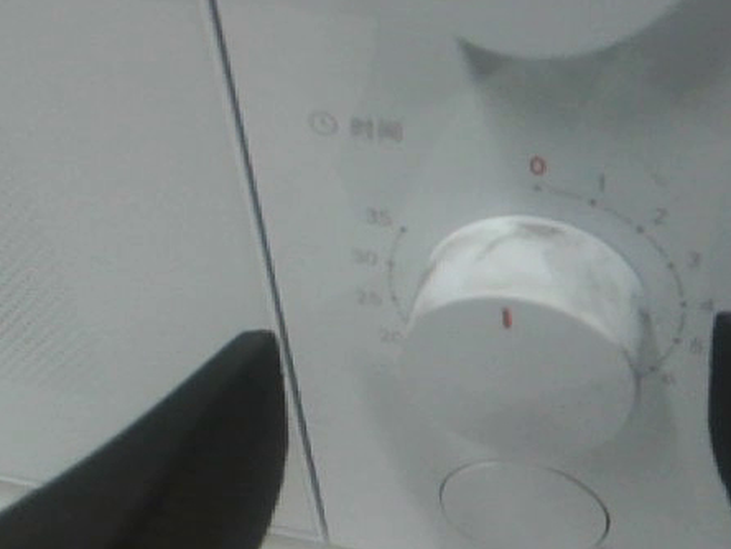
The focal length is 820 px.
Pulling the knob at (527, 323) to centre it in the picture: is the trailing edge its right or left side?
Right
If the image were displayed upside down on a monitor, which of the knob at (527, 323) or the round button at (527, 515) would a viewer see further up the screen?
The round button
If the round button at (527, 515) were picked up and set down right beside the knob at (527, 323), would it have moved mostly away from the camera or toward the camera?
Toward the camera
